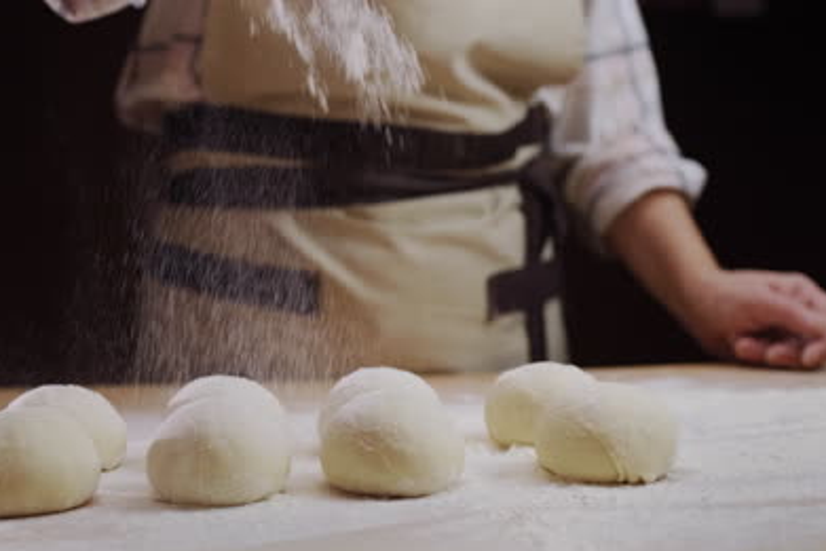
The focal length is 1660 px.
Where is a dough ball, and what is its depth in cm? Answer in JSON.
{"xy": [24, 465], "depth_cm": 99.2}
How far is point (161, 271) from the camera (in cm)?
139.1
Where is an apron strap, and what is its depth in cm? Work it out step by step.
Position in the image: (345, 138)
Opposite edges: (163, 129), (539, 142)
Size in pixels = √((539 - 163)² + (142 - 129)²) = 376 px
Actual size ≈ 30.6 cm
Distance = focal length × actual size / size in pixels = 1660 × 30.6 / 376 = 135.1 cm
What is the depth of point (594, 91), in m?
1.54
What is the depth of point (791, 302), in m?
1.39
